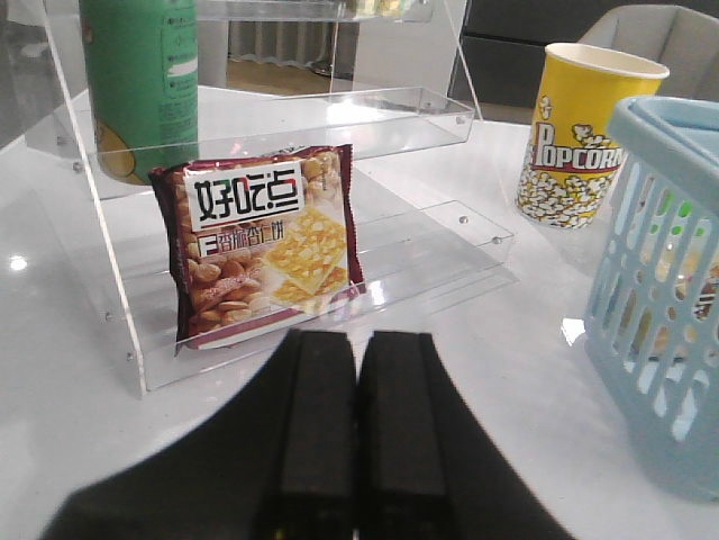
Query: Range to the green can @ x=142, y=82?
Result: ~33.1 cm.
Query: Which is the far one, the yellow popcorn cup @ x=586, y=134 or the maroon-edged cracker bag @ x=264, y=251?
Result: The yellow popcorn cup.
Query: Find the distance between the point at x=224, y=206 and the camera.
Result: ~34.6 cm.
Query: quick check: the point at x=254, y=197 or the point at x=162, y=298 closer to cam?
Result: The point at x=254, y=197.
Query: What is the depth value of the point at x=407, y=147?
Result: ~48.8 cm.
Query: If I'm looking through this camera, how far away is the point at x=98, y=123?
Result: ~34.9 cm.
